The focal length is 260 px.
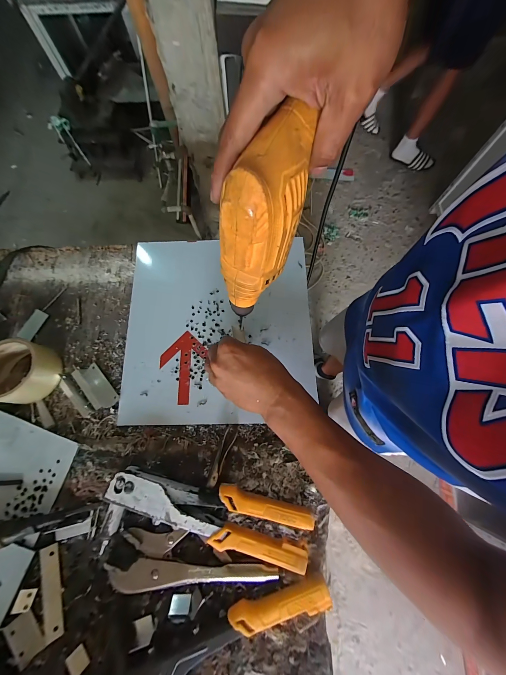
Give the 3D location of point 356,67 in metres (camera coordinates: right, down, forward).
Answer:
(0.057, -0.149, 0.141)

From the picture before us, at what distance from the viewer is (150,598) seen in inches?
12.00

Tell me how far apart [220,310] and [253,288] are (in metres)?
0.164

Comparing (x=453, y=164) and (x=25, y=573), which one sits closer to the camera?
(x=25, y=573)

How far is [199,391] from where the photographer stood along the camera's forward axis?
0.369 m

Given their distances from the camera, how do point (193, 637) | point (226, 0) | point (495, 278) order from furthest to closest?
point (226, 0)
point (193, 637)
point (495, 278)

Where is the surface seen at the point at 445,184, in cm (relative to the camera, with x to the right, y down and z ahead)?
(115.2, -91.9, 153.3)

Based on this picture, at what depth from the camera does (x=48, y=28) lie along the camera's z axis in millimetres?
1594

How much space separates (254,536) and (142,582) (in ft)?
0.470

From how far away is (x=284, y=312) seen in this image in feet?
1.314

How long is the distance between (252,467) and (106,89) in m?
2.330

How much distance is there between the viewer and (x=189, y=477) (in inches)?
12.97

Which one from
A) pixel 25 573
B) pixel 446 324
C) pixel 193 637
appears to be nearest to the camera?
pixel 446 324

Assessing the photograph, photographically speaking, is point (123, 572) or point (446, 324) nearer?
point (446, 324)

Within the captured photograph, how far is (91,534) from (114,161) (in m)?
2.025

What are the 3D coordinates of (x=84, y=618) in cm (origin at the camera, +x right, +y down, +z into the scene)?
(-19.9, 33.1, 30.2)

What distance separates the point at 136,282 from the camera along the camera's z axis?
42.0 centimetres

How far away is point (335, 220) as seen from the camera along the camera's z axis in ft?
4.963

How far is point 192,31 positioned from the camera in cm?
67.3

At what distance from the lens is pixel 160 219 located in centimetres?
158.6

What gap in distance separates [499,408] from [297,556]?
0.802ft

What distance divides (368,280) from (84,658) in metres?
1.537

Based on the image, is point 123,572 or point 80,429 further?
point 80,429
